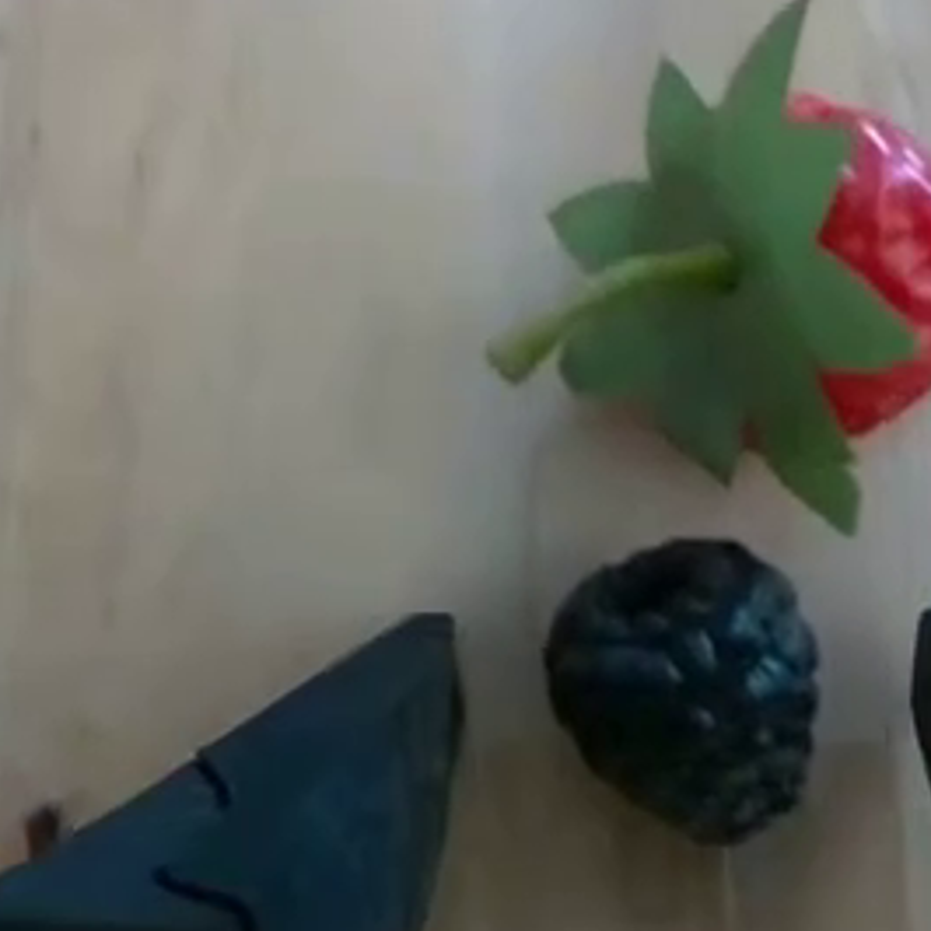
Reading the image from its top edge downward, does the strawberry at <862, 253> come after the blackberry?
no
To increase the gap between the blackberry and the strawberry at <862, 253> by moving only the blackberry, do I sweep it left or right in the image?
left
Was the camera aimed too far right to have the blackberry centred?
no
